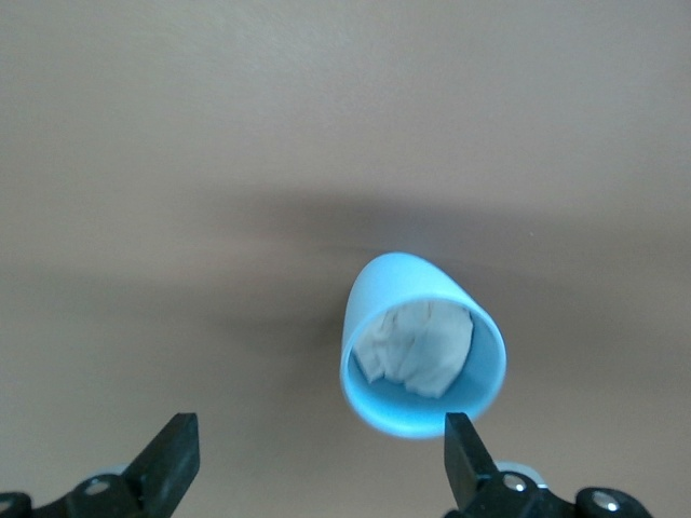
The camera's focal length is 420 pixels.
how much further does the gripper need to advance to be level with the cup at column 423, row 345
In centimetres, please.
8.5 centimetres
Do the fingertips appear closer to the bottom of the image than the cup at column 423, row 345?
yes
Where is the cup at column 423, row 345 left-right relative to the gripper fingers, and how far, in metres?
right 0.054 metres
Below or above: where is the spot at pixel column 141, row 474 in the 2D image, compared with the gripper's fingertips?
below
